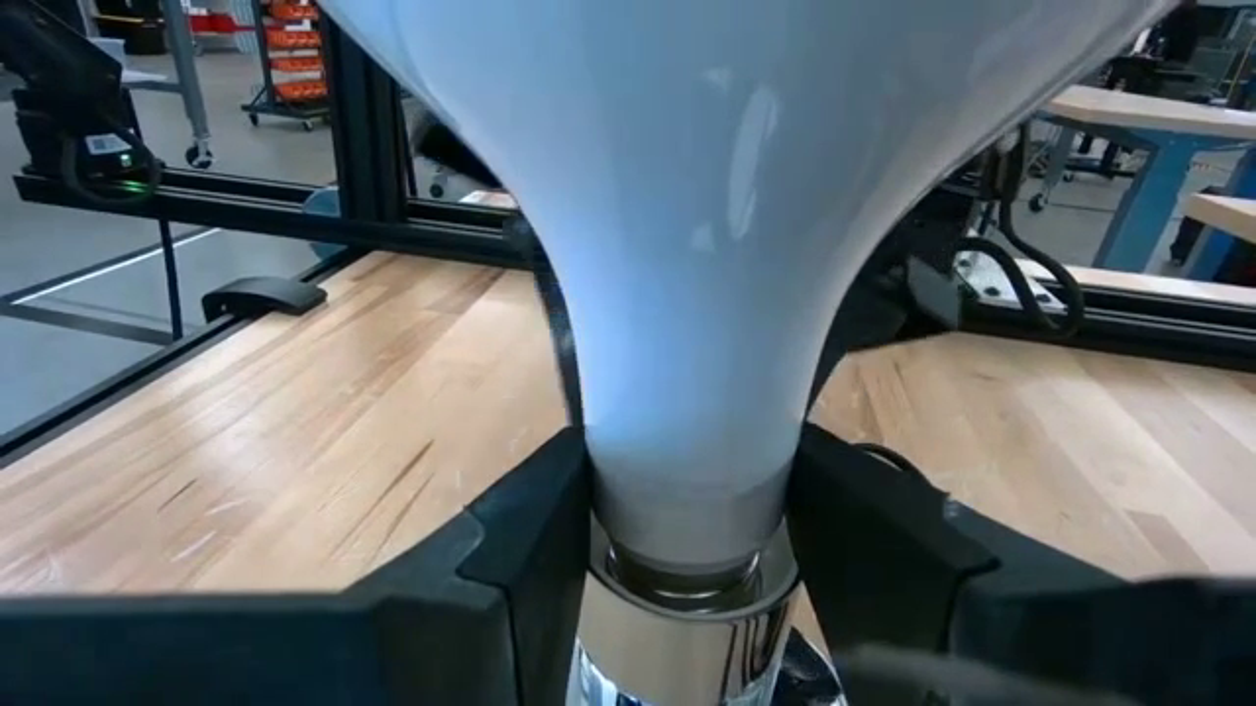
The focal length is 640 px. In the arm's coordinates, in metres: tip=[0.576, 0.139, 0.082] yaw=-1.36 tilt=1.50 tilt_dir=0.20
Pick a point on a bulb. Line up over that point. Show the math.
Bulb: at (713, 138)
Where the gripper would land: below the picture
Error right in the picture ~ -0.008 m
Error up in the picture ~ -0.030 m (as if seen from straight overhead; perspective puts the point's pixel above the landing spot)
Picture right, in the arm's axes = (cos(yaw), sin(yaw)) = (cos(-1.36), sin(-1.36)) = (0.209, -0.978)
Picture up, in the arm's axes = (-sin(yaw), cos(yaw)) = (0.978, 0.209)
Move = error right * picture right + error up * picture up = -0.008 * (0.209, -0.978) + (-0.030) * (0.978, 0.209) = (-0.031, 0.002) m
Target = tip + move = (0.576, 0.139) + (-0.031, 0.002) = (0.545, 0.141) m
Length of the move = sqrt((-0.031)**2 + 0.002**2) = 0.031 m
Lined up already (within 0.02 m)? 0.031 >= 0.02, so no
